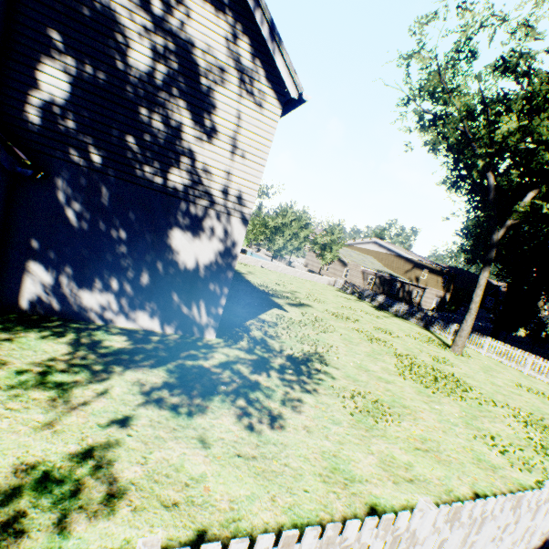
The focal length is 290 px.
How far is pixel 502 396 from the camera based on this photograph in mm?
11828

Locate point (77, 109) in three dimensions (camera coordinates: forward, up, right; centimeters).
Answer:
(609, 345, -415)

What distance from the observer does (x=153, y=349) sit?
6.69m

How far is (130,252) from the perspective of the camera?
23.2ft

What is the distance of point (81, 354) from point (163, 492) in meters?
3.47

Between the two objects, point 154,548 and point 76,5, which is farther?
point 76,5

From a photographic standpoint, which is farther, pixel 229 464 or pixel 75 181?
pixel 75 181

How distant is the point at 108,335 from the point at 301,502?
535 cm

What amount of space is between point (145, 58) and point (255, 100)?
2.59m

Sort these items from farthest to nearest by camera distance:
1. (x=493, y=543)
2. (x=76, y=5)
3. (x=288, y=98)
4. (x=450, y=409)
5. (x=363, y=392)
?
(x=450, y=409), (x=363, y=392), (x=288, y=98), (x=76, y=5), (x=493, y=543)

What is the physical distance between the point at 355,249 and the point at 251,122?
2126 inches

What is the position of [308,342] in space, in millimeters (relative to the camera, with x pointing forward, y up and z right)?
(10900, -2553, 1266)

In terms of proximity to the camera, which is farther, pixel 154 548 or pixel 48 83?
pixel 48 83

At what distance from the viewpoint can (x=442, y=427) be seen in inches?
292

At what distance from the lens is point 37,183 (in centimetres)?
610

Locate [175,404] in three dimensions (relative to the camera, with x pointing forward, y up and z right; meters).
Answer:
(5.03, -2.28, -1.73)

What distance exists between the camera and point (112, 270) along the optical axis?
23.0 feet

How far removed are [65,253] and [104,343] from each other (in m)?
2.25

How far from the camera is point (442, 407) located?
874 cm

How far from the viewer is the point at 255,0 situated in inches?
259

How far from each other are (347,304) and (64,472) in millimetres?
23050

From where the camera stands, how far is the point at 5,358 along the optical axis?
15.8 feet

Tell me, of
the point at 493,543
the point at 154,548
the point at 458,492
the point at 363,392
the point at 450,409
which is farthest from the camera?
the point at 450,409
